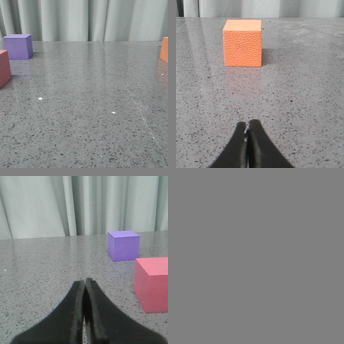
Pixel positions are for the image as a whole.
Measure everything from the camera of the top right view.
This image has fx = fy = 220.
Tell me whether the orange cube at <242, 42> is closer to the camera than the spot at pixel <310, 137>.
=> no
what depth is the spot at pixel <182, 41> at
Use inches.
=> 18.1 in
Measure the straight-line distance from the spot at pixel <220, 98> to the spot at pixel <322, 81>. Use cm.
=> 15.1 cm
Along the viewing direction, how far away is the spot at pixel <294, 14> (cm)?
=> 66.0 cm
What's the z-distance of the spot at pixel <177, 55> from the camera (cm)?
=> 39.4 cm
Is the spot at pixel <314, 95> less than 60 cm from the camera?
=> yes
